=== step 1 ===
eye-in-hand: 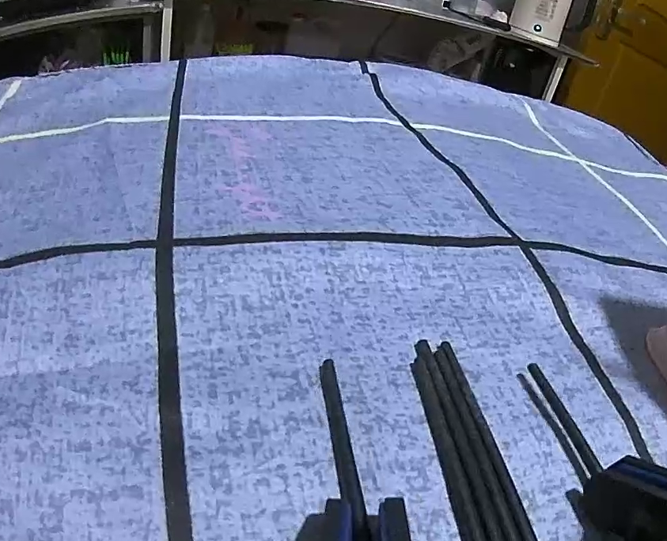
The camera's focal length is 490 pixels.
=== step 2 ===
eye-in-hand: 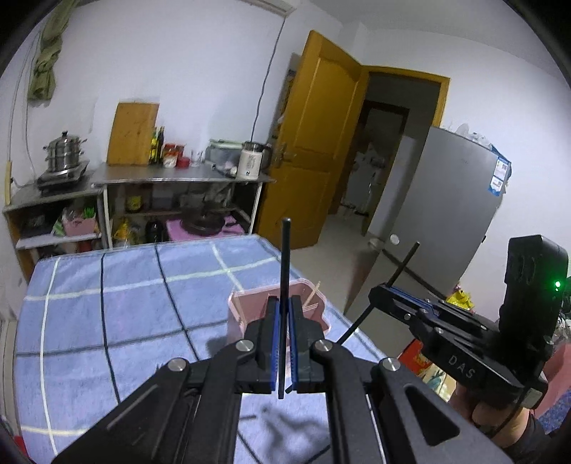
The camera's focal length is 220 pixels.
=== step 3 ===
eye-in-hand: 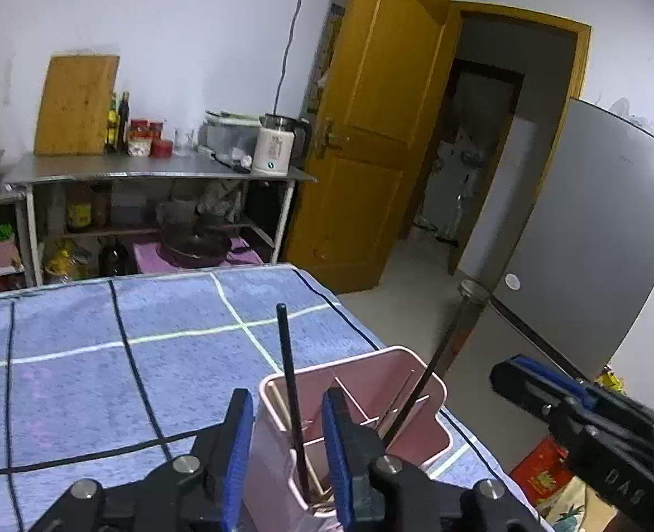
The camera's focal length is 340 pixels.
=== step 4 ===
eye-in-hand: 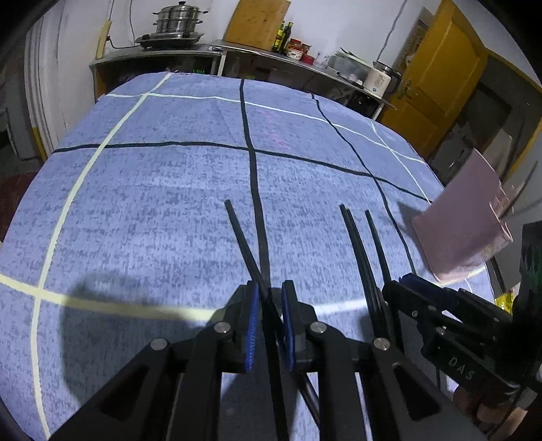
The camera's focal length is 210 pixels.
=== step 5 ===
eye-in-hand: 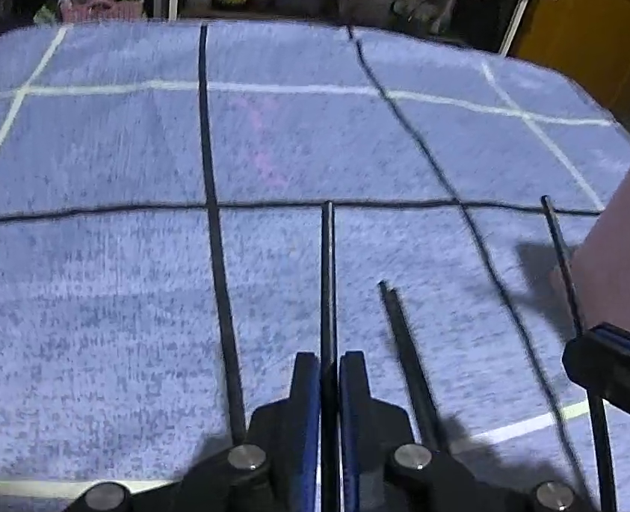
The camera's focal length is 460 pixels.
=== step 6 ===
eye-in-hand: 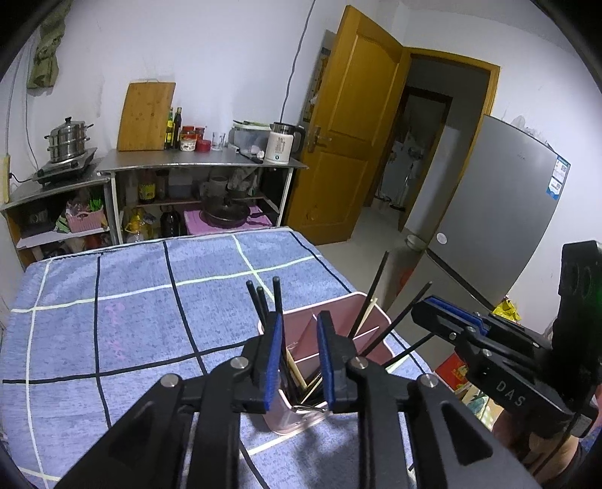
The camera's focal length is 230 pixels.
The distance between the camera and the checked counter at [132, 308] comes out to 313 millimeters.
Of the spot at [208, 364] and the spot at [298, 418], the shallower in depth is the spot at [298, 418].
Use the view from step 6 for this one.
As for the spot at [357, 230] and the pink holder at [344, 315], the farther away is the spot at [357, 230].
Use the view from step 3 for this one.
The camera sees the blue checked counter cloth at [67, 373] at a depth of 291 millimeters.
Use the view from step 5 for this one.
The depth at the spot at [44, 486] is 147 millimeters.
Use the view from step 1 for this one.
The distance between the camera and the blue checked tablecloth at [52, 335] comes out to 147 millimeters.
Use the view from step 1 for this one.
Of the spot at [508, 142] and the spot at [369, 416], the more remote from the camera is the spot at [508, 142].
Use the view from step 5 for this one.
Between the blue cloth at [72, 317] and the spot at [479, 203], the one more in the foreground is the blue cloth at [72, 317].
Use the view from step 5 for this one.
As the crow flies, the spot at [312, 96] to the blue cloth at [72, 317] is 267 millimeters.
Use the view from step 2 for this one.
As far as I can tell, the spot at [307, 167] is 1725 millimeters from the camera.
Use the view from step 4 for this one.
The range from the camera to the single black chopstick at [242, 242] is 142 millimeters.
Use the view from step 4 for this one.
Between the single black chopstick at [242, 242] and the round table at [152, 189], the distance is 83 millimeters.
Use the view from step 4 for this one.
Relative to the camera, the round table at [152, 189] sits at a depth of 142 millimeters.
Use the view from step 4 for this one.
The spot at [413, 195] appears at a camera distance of 280 millimeters.
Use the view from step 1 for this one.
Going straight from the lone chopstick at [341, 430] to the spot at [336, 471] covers 14 millimeters.
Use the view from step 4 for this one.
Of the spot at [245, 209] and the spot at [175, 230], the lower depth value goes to the spot at [175, 230].
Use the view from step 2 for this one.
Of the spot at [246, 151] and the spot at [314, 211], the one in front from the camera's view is the spot at [246, 151].
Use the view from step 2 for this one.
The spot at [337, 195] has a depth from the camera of 3389 millimeters.
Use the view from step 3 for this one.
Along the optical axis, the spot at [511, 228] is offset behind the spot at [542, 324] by 1659 millimeters.
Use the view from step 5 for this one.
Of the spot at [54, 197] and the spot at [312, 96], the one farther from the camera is the spot at [312, 96].
